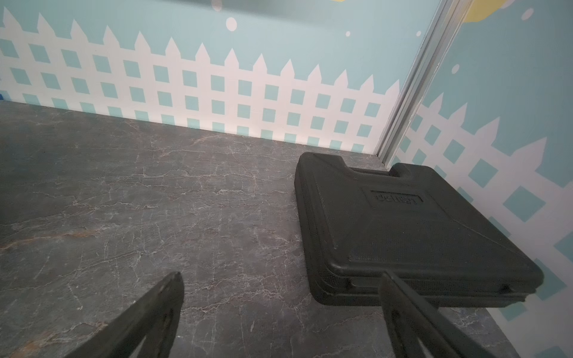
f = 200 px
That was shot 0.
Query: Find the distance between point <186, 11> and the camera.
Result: 37.9 centimeters
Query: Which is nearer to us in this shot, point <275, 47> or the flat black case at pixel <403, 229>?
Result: the flat black case at pixel <403, 229>
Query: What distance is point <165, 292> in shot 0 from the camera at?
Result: 8.0 centimeters
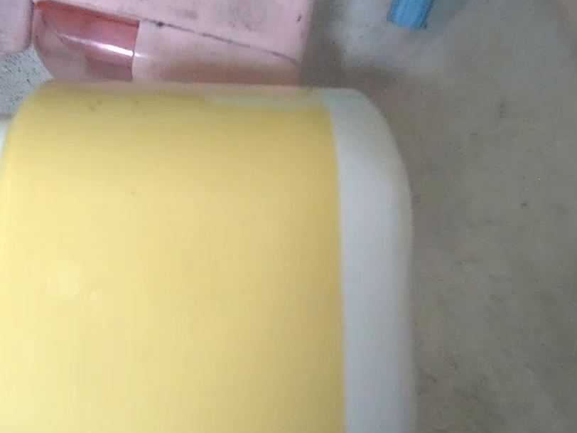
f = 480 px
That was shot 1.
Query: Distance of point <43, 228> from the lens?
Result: 6.3 centimeters
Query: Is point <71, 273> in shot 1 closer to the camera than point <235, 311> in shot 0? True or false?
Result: true
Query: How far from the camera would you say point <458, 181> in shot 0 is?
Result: 33.1 centimeters
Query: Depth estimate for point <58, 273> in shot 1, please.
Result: 6.3 centimeters
